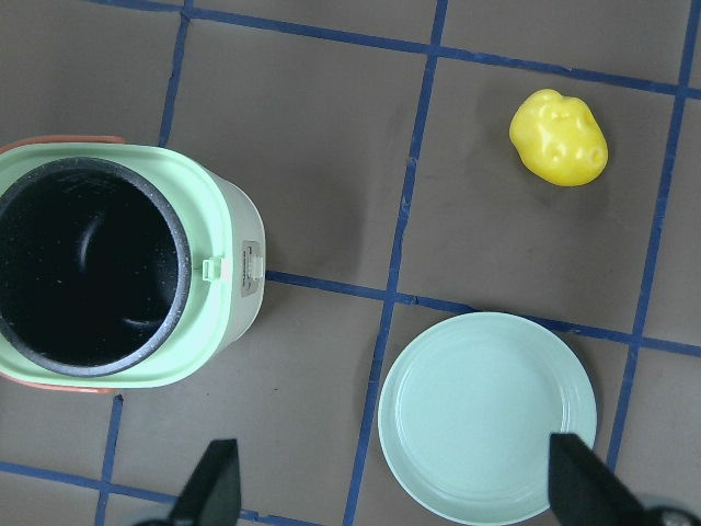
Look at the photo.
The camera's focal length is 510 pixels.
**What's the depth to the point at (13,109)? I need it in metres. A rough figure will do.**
0.50 metres

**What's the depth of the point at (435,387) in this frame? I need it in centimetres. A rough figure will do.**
49 centimetres

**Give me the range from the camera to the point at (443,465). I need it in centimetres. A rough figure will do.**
49 centimetres

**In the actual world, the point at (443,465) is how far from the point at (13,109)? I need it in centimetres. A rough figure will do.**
55 centimetres

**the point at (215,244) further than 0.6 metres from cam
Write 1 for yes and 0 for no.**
0

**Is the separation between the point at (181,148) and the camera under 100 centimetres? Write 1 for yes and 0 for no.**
1

